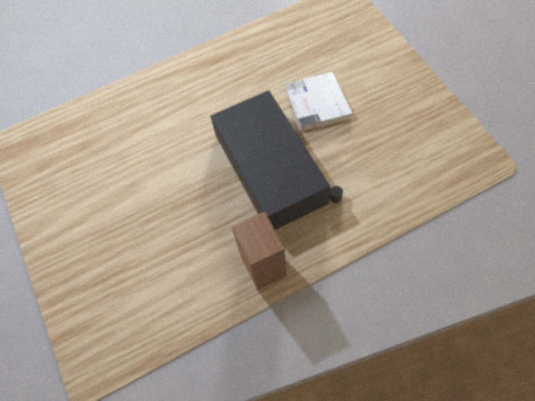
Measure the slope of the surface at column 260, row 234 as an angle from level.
~0 deg

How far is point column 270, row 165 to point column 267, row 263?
~13.8 centimeters

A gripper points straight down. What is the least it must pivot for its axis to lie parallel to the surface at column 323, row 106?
~82 deg

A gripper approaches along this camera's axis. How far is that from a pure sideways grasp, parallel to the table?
~64 deg

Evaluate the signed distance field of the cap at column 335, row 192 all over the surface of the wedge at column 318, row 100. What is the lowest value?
~10.3 centimeters

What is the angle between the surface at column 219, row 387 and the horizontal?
~0 deg

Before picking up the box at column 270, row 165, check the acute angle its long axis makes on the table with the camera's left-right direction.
~63 deg

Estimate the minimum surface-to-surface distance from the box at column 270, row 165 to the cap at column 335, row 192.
~0.4 centimeters

